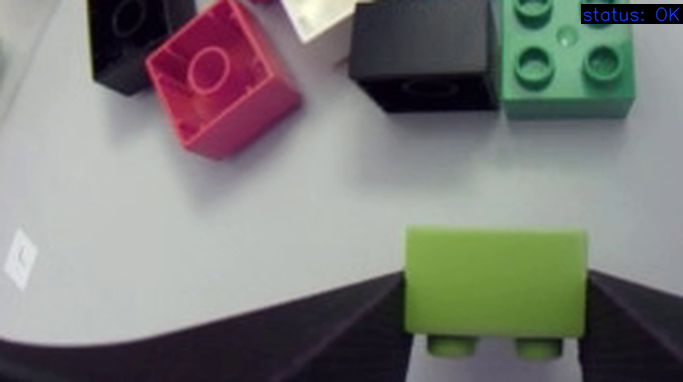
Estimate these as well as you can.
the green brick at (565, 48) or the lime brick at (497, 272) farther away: the green brick
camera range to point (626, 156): 0.138 m
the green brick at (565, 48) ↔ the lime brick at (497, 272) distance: 0.060 m
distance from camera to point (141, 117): 0.190 m
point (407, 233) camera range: 0.107 m
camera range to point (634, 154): 0.138 m
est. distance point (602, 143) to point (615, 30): 0.030 m
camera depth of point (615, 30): 0.125 m
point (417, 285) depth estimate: 0.106 m
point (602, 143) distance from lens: 0.141 m
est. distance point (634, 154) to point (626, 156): 0.002 m
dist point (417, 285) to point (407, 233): 0.010 m
